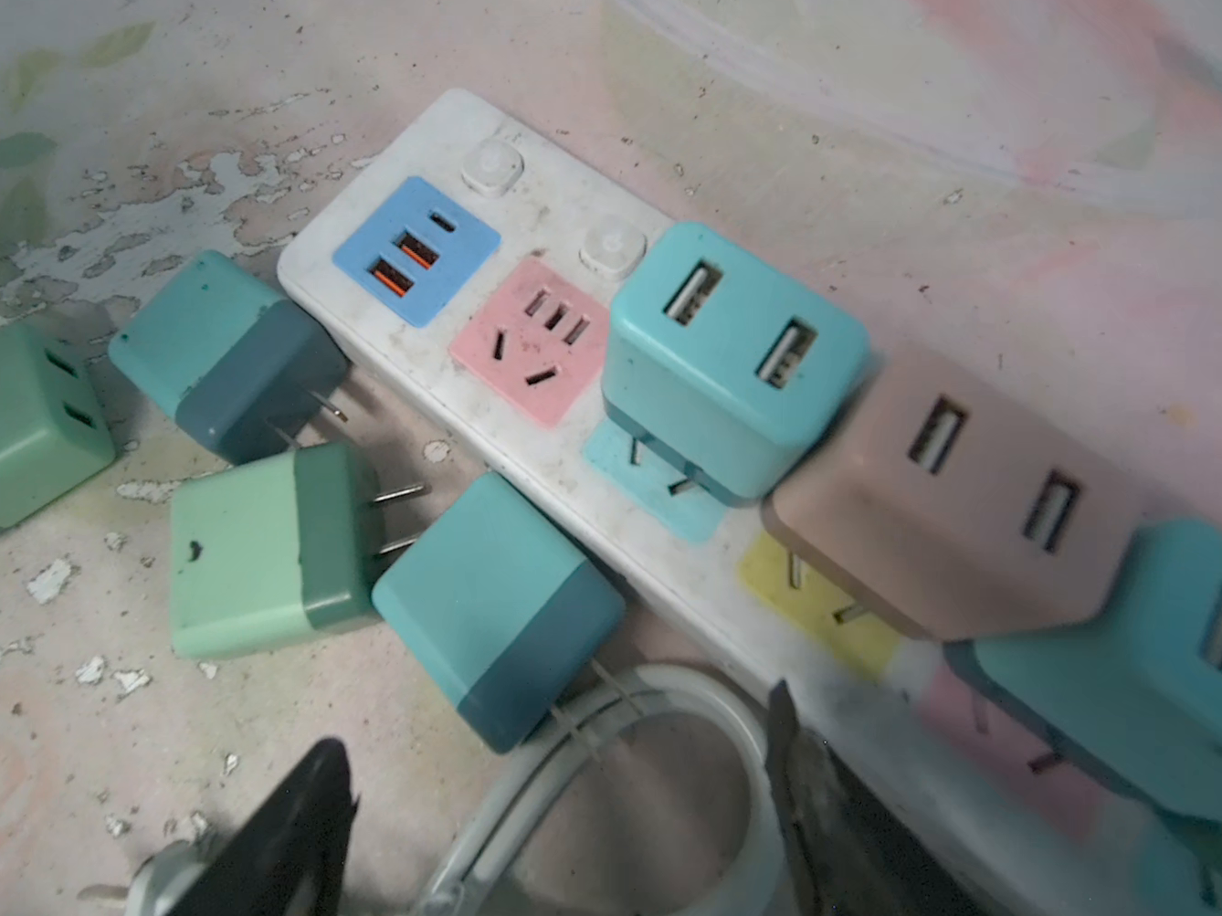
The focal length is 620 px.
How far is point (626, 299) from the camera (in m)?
0.11
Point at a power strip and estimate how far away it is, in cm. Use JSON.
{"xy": [569, 222], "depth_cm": 16.8}
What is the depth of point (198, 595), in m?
0.14
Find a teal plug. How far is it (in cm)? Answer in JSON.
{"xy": [496, 599], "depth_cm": 13.8}
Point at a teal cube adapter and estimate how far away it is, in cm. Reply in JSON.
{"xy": [733, 367], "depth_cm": 10.1}
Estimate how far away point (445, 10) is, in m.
0.24
